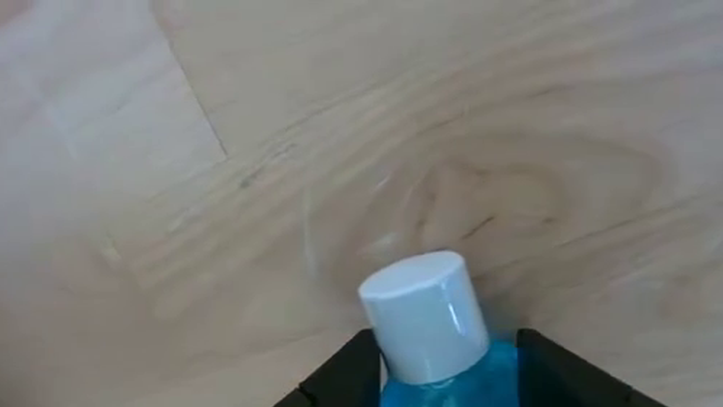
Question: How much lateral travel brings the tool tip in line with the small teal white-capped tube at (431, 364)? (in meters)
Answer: left 0.005

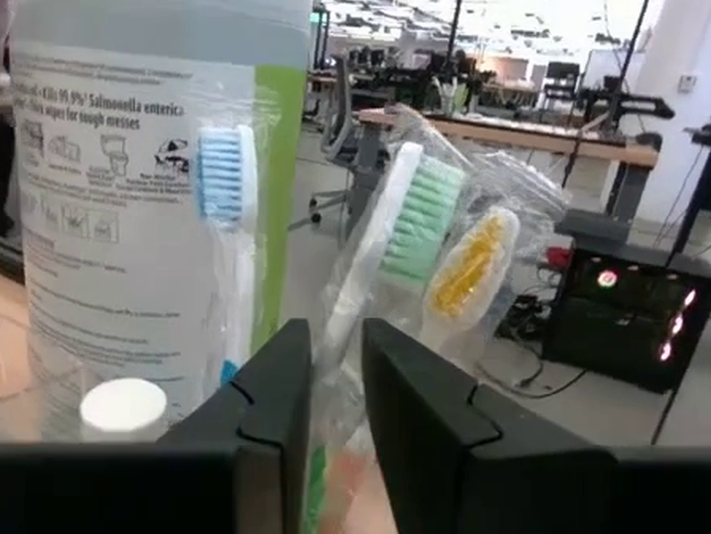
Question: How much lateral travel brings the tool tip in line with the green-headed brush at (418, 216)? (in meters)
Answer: right 0.017

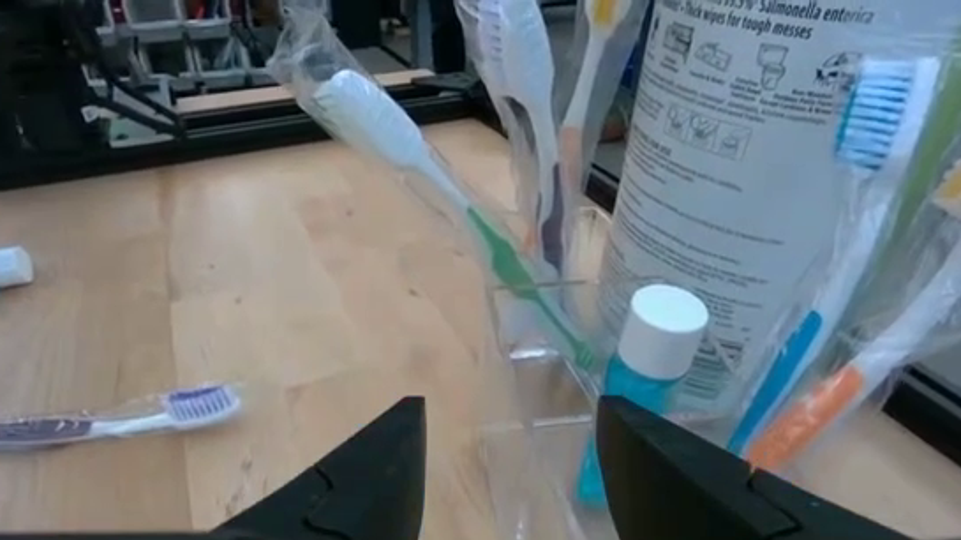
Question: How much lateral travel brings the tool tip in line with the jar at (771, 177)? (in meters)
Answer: right 0.090

